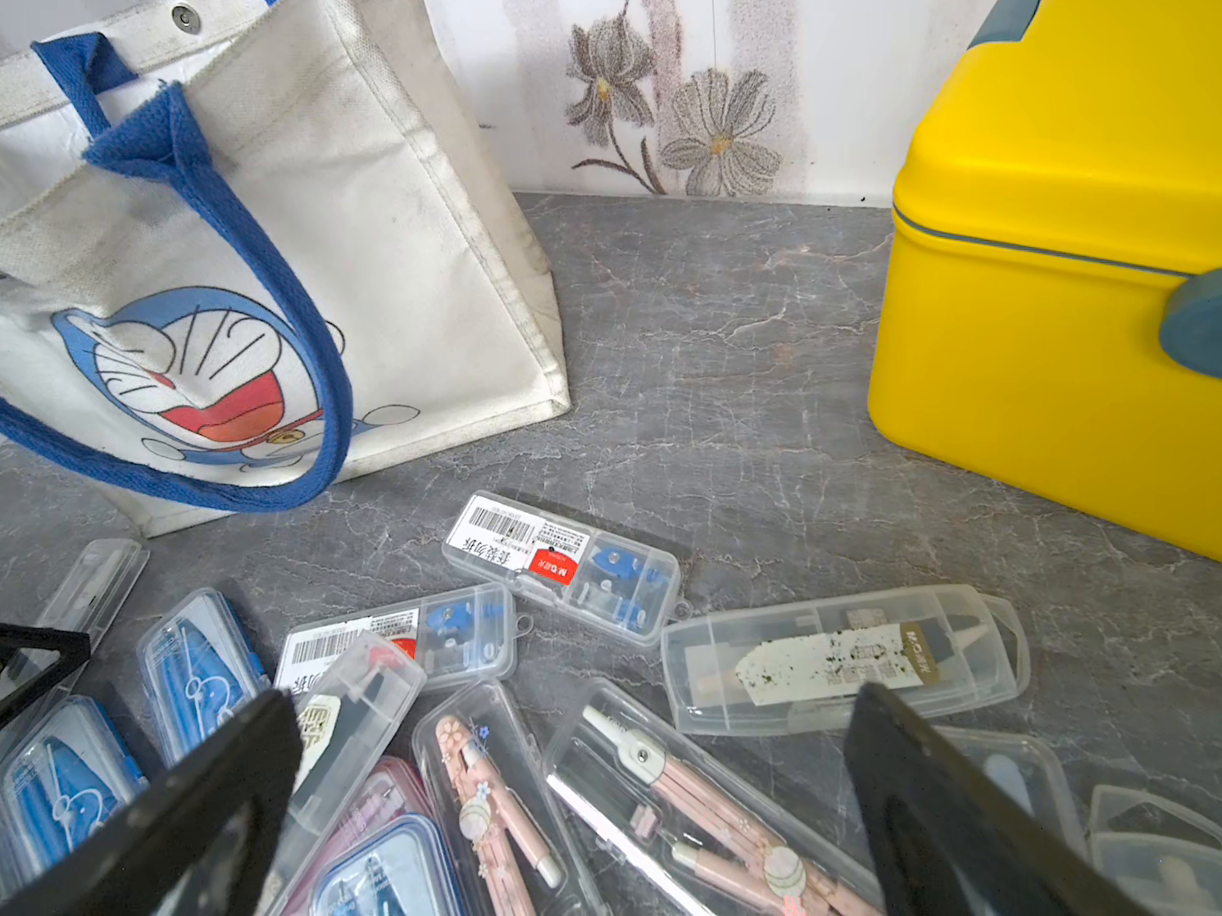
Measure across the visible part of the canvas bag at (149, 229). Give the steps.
Real span ~ 28.3 cm
Edges: (71, 32), (261, 510)
Span in the image = sqrt((261 - 71)**2 + (510 - 32)**2) = 514 px
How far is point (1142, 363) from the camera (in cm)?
17.5
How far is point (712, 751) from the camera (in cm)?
23.0
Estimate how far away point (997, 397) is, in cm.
21.7
